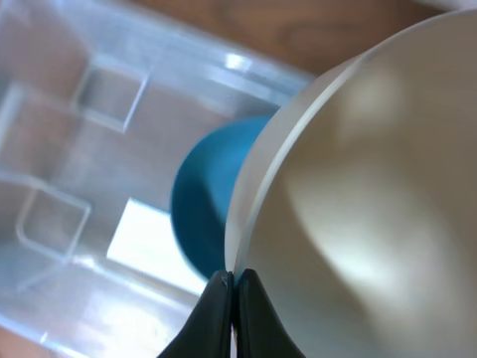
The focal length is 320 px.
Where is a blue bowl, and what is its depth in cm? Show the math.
Pixel: (213, 162)
Opposite edges: (188, 259), (229, 124)
Apparent size = sqrt((229 - 188)^2 + (259 - 124)^2) = 141 px
True size: about 13.2 cm
Distance = focal length * true size / apparent size = 320 * 13.2 / 141 = 30.0 cm
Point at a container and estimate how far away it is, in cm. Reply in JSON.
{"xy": [98, 86], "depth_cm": 40.1}
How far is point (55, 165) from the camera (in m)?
0.40
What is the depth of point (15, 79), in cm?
30.3
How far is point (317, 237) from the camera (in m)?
0.17
